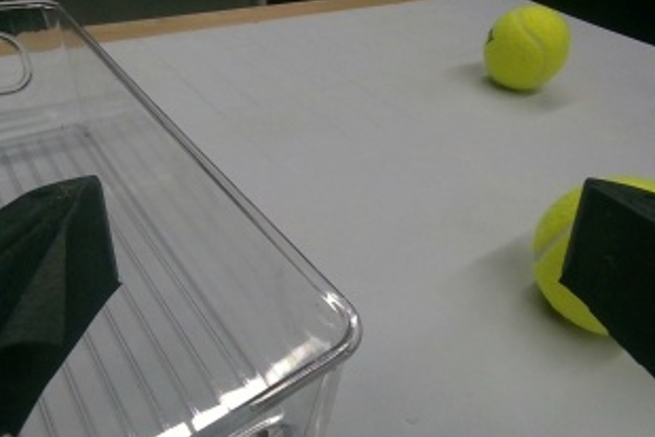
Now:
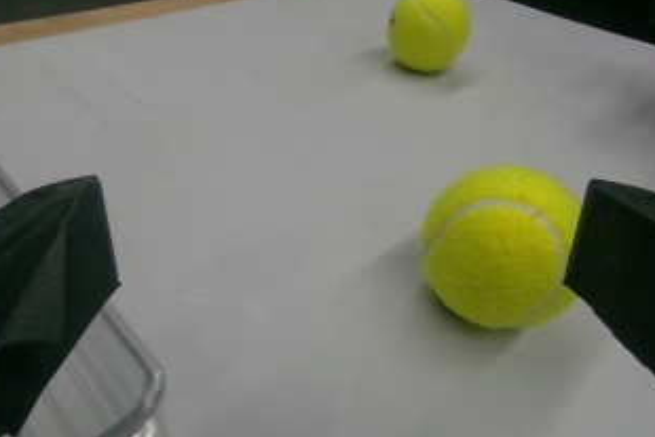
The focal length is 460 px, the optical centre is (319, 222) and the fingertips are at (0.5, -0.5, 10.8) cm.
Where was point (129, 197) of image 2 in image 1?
[249, 181]
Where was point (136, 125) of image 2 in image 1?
[249, 118]
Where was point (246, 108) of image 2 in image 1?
[347, 111]
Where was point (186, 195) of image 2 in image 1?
[299, 184]
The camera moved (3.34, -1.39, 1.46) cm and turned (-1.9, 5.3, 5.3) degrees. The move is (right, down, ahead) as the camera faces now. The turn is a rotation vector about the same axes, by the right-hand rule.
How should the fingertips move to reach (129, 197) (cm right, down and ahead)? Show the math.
Match in image 1: (249, 181)
Lens distortion: small
With the camera's turn undone = (249, 181) rotated by (1.9, -5.3, -5.3) degrees = (200, 173)
Disparity in x = 200 - 129 = 71 px
Pixels from centre = 200 - 319 = -119 px
Depth = (focal length * move right - pixels from centre * move ahead) / disparity = (460 * 3.34 - (-119) * 1.46) / 71 = (1536.4 - (-173.74)) / 71 = 1710.14 / 71 = 24.1 cm
Right of the camera = (x - centre x) * depth / focal length = (129 - 319) * 24.1 / 460 = -10.0 cm
Down from the camera = (y - centre y) * depth / focal length = (197 - 222) * 24.1 / 460 = -1.3 cm
Offset = (right, down, depth) - fingertips = (-10.0, -1.3, 24.1) - (0.5, -0.5, 10.8) = (-10.5, -0.8, 13.3) cm
If I closed now, would that point be between the fingertips? no
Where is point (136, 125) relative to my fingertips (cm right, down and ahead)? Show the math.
Match in image 1: (249, 118)
Lens distortion: small
With the camera's turn undone = (249, 118) rotated by (1.9, -5.3, -5.3) degrees = (194, 109)
Disparity in x = 194 - 136 = 58 px
Pixels from centre = 194 - 319 = -125 px
Depth = (focal length * move right - pixels from centre * move ahead) / disparity = (460 * 3.34 - (-125) * 1.46) / 58 = (1536.4 - (-182.5)) / 58 = 1718.9 / 58 = 29.6 cm
Right of the camera = (x - centre x) * depth / focal length = (136 - 319) * 29.6 / 460 = -11.8 cm
Down from the camera = (y - centre y) * depth / focal length = (125 - 222) * 29.6 / 460 = -6.2 cm
Offset = (right, down, depth) - fingertips = (-11.8, -6.2, 29.6) - (0.5, -0.5, 10.8) = (-12.3, -5.7, 18.8) cm
If I closed now, would that point be between the fingertips? no
